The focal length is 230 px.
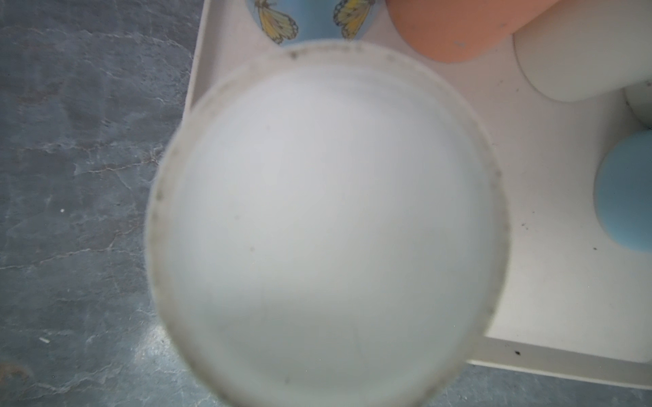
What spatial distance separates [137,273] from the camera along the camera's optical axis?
0.136 meters

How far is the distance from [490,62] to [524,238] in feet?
0.375

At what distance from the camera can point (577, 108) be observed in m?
0.157

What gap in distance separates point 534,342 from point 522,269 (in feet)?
0.170

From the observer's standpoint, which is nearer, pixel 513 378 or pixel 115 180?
pixel 115 180

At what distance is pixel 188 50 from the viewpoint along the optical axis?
13.3 centimetres

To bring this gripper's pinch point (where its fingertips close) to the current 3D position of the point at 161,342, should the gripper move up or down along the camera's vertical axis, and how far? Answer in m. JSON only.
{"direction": "down", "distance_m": 0.031}

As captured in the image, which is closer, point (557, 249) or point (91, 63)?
point (91, 63)

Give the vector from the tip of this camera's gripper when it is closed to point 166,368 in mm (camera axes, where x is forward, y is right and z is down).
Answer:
(46, -93, 46)

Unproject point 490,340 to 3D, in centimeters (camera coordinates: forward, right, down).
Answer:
(15.8, 12.0, 9.0)

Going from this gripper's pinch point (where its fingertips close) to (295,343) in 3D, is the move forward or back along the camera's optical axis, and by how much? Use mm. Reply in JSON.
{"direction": "back", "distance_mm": 30}

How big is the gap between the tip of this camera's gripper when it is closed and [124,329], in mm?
126

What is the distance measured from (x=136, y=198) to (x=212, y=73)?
82 millimetres

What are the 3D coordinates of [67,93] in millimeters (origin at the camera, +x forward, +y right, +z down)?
(128, -142, -58)

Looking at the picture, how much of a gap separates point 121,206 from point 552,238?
0.283m

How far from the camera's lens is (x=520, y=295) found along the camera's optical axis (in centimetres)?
16.0

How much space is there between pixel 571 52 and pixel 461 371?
7.79 inches

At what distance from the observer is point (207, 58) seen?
12.7 cm

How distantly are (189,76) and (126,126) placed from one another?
0.046 metres

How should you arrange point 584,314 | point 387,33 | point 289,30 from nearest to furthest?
point 289,30
point 387,33
point 584,314

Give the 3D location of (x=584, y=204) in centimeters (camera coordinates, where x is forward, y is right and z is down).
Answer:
(16.1, 18.9, 0.1)

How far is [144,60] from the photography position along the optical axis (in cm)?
13.1

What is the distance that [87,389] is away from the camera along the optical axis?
136 mm

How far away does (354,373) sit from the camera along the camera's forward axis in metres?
0.064

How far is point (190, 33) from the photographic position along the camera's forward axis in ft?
0.436

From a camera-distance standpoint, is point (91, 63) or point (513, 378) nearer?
point (91, 63)

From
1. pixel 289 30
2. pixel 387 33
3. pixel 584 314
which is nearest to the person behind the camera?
pixel 289 30
